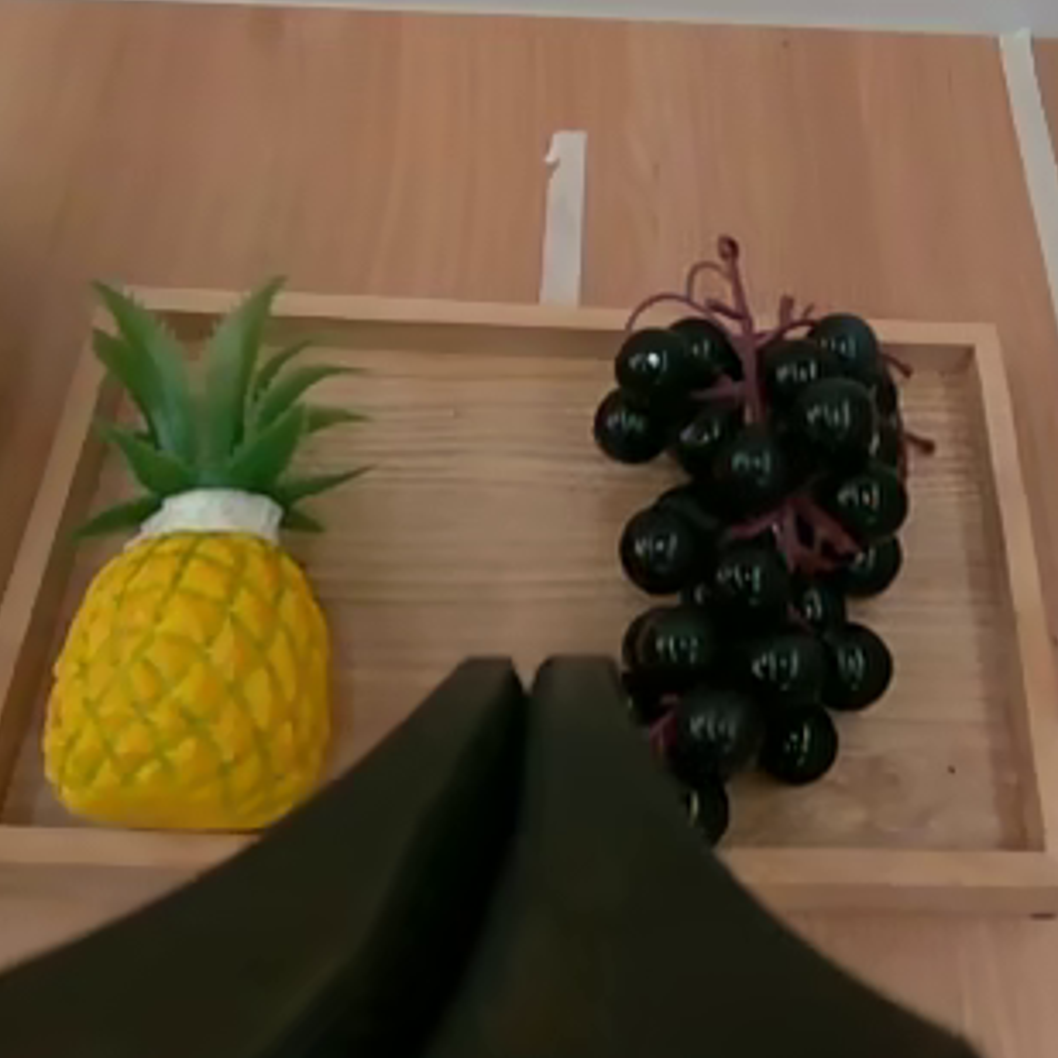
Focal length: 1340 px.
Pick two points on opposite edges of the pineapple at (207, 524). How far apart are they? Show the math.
Actual span ~ 12.3 cm
Edges: (176, 828), (230, 315)
Apparent span = sqrt((230 - 176)**2 + (828 - 315)**2) = 516 px
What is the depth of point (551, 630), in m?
0.346
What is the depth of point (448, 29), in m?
0.482
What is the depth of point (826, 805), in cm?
32.6
